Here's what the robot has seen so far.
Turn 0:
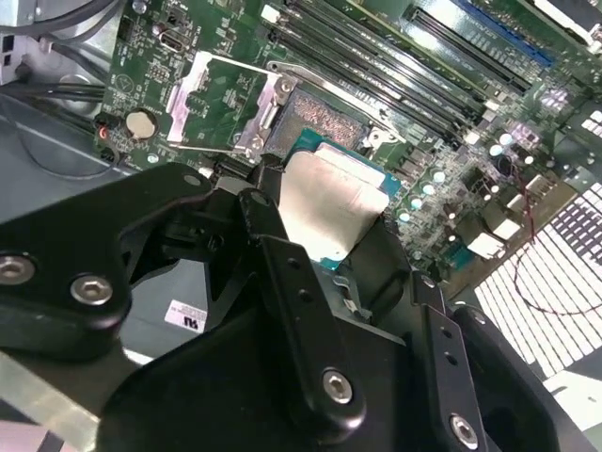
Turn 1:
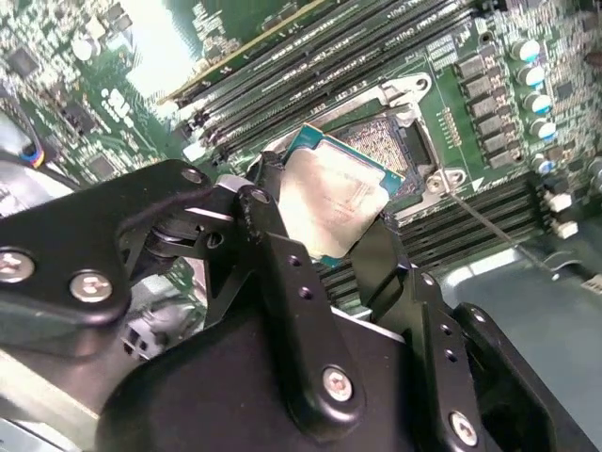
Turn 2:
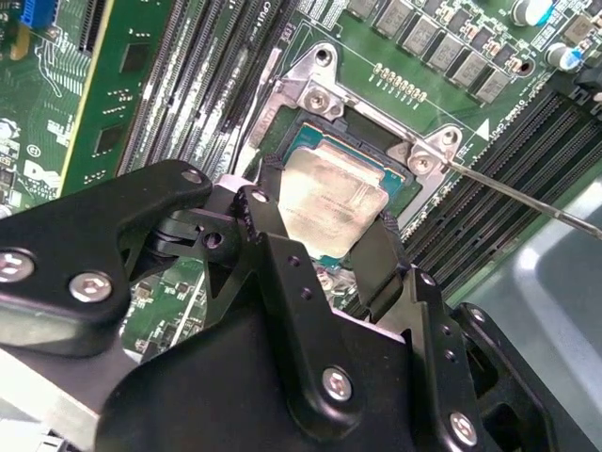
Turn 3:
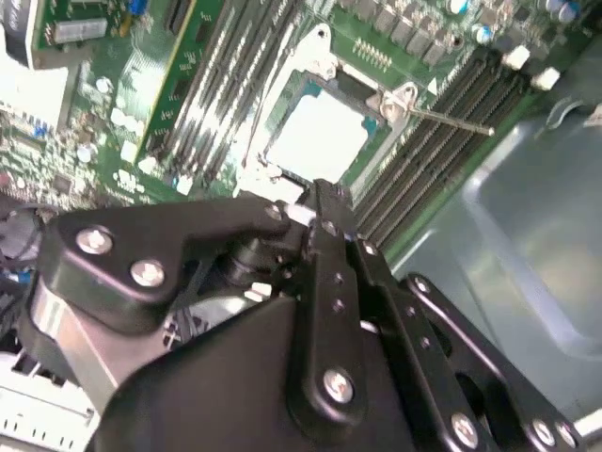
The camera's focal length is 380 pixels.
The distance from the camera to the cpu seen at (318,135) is 0.210 meters.
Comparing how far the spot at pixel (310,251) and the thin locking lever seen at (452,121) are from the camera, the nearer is the spot at pixel (310,251).
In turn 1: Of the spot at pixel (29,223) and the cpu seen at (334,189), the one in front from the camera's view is the spot at pixel (29,223).
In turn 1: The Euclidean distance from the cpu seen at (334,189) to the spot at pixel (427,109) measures 0.078 meters.
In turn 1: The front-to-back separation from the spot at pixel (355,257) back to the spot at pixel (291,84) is 0.024 meters.
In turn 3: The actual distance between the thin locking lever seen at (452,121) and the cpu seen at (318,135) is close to 0.076 meters.
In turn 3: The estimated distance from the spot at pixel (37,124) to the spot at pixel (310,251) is 0.210 meters.
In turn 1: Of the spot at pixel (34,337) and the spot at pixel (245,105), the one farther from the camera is the spot at pixel (245,105).
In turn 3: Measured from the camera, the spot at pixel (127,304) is 0.063 meters away.
